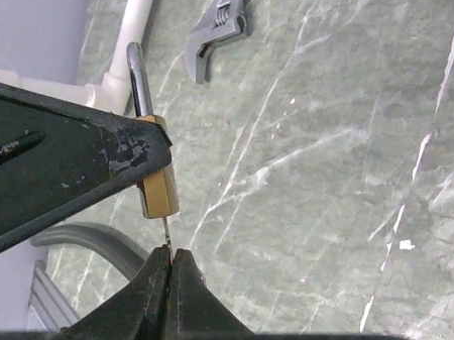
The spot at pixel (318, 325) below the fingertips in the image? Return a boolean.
true
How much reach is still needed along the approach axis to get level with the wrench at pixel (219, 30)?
25.6 centimetres
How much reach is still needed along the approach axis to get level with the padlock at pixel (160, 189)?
0.6 centimetres
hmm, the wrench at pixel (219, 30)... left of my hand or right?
right
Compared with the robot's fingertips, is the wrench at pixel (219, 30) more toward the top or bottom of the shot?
top
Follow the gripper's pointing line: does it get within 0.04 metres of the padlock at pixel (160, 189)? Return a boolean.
true
